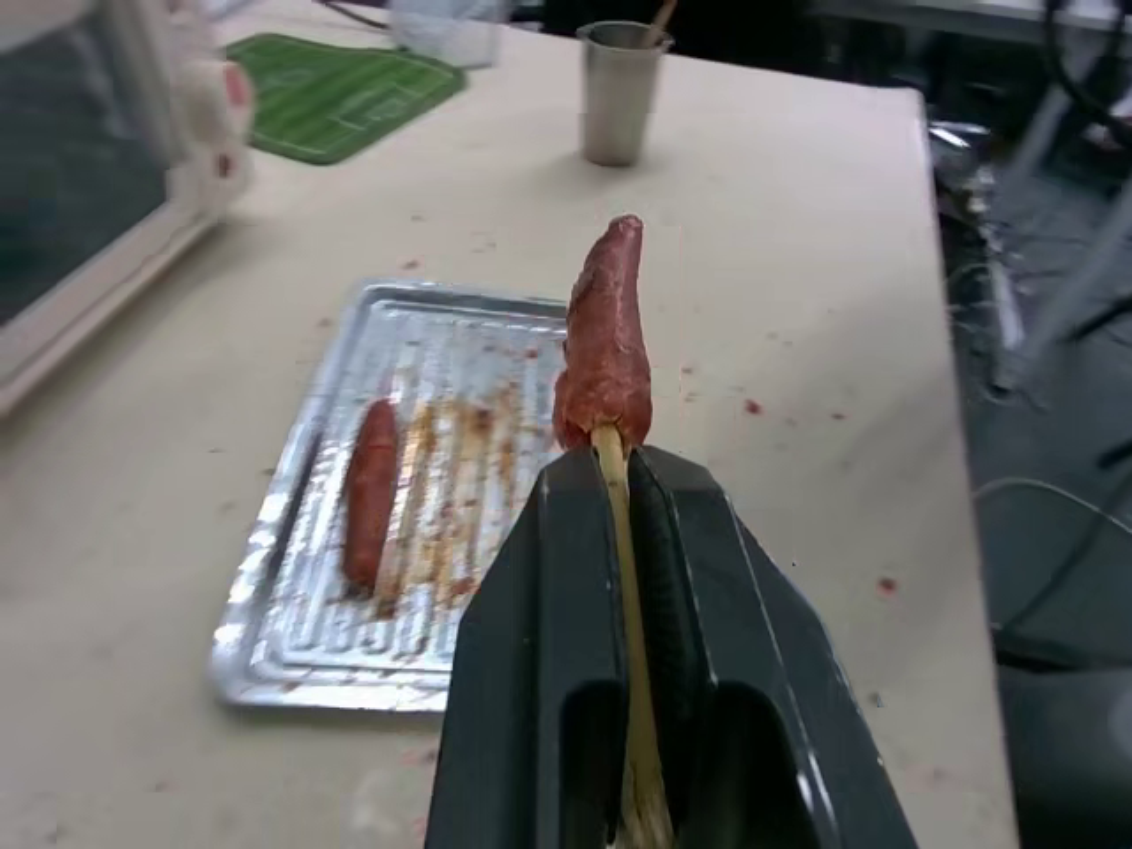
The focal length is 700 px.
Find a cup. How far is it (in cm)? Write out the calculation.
Location: (619, 92)
Edge pixels: (582, 95), (655, 93)
Apparent size = sqrt((655 - 582)^2 + (95 - 93)^2) = 73 px
Real size: about 5.1 cm
Depth = focal length * real size / apparent size = 700 * 5.1 / 73 = 48.9 cm
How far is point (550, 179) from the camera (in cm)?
49.4
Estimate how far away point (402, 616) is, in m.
0.24
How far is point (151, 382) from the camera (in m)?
0.32
